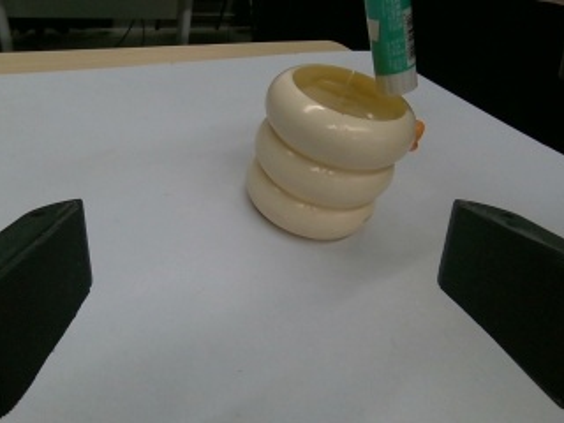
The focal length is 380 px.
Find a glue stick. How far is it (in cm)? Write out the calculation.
Position in the image: (381, 18)
Edge pixels: (370, 48), (412, 45)
Apparent size = √((412 − 370)² + (48 − 45)²) = 42 px
Actual size ≈ 2.4 cm
Distance from the camera = focal length × actual size ÷ apparent size = 380 × 2.4 ÷ 42 = 21.7 cm
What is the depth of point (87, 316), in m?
0.211
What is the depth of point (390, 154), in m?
0.238
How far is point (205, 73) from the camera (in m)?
0.464
